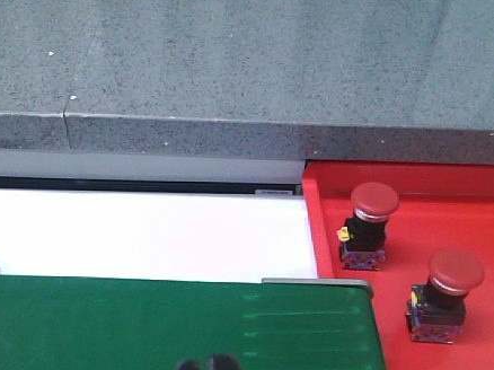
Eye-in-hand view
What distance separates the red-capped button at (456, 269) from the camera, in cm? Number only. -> 39.5
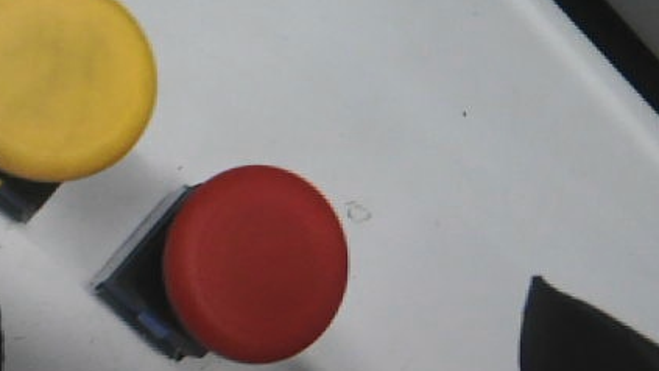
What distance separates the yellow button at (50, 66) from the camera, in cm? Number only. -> 14.0
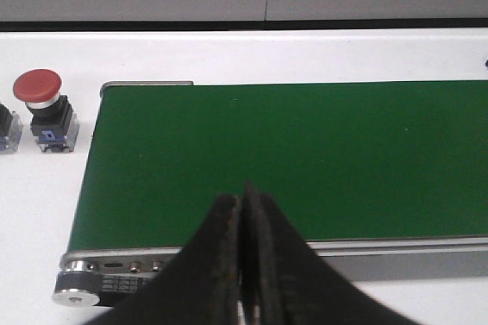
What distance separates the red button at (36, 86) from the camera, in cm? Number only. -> 35.4
